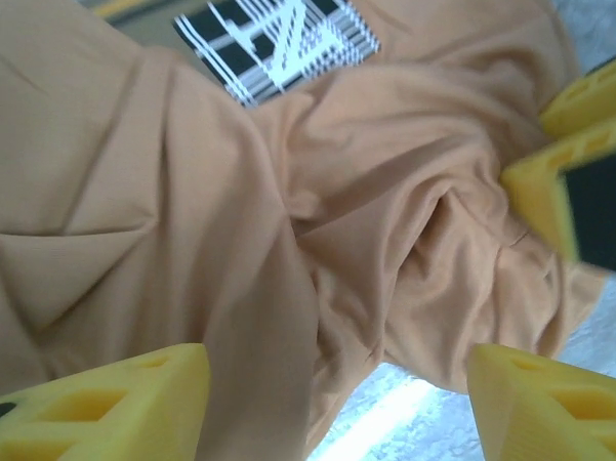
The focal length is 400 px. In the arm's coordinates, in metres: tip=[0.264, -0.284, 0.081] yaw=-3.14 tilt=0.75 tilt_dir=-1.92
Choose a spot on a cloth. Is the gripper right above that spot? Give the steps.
Cloth: pixel (324, 233)
Spot straight below the gripper: (303, 353)
Error right in the picture ≈ 0.007 m
Error up in the picture ≈ 0.040 m
Picture right, in the arm's axes = (cos(yaw), sin(yaw)) = (cos(-3.14), sin(-3.14)) = (-1.000, -0.002)
Picture up, in the arm's axes = (-sin(yaw), cos(yaw)) = (0.002, -1.000)
Move = error right · picture right + error up · picture up = 0.007 · (-1.000, -0.002) + 0.040 · (0.002, -1.000) = (-0.007, -0.040) m
Target = tip + move = (0.264, -0.284) + (-0.007, -0.040) = (0.257, -0.324) m
Length of the move = √((-0.007)² + (-0.040)²) = 0.041 m
Lined up (within 0.02 m)? 0.041 ≥ 0.02, so no
